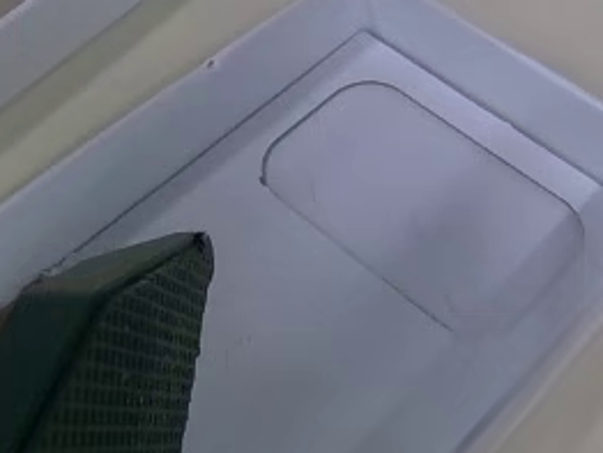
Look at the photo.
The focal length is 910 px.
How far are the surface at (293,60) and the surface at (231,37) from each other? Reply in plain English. The actual distance between the surface at (293,60) and the surface at (231,37) is close to 2.7 centimetres.
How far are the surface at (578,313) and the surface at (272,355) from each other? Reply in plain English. The actual distance between the surface at (578,313) and the surface at (272,355) is close to 6.5 centimetres.
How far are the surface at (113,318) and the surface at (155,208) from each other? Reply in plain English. The actual distance between the surface at (113,318) and the surface at (155,208) is close to 14.6 centimetres.
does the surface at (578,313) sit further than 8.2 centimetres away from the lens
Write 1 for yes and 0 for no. 1
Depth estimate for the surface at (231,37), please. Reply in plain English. Looking through the camera, the surface at (231,37) is about 25.7 centimetres away.
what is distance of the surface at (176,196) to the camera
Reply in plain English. Seen from the camera, the surface at (176,196) lies at a depth of 22.5 centimetres.
